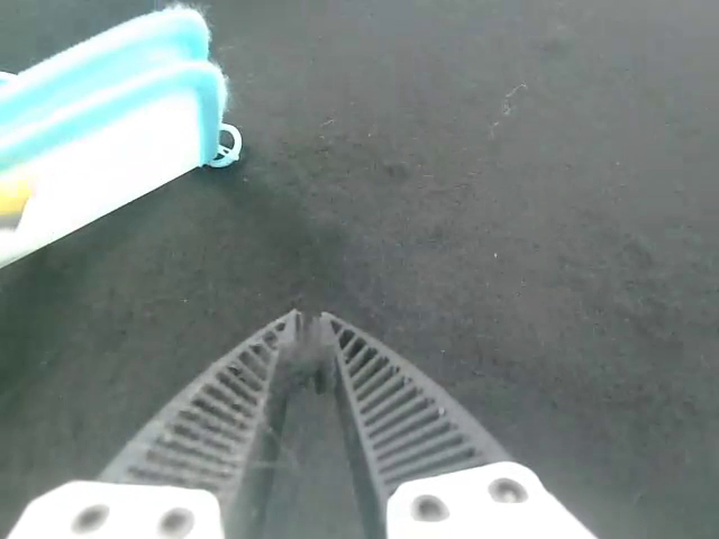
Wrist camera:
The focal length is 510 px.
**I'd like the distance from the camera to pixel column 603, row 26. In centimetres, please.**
Looks like 29.2 centimetres.

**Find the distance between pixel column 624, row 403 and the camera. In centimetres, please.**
19.0 centimetres, roughly.

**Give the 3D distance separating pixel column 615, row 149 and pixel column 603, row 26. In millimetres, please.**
It comes to 93 millimetres.

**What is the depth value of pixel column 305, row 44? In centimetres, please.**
29.8 centimetres or so.

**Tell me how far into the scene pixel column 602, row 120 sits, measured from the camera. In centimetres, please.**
Depth: 25.7 centimetres.

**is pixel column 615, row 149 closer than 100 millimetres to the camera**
No

